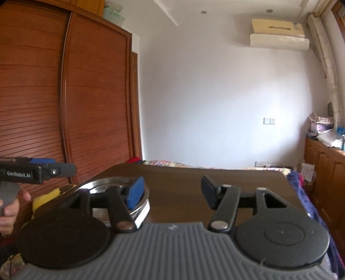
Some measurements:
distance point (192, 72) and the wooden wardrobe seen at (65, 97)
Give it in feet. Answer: 5.5
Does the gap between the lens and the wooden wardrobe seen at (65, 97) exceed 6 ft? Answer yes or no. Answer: no
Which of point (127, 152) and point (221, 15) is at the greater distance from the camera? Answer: point (221, 15)
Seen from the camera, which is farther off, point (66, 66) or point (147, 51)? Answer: point (147, 51)
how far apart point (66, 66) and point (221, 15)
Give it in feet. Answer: 6.9
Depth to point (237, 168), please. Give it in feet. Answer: 6.6
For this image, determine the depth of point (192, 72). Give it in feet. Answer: 6.6
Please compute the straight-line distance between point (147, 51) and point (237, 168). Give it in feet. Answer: 7.2
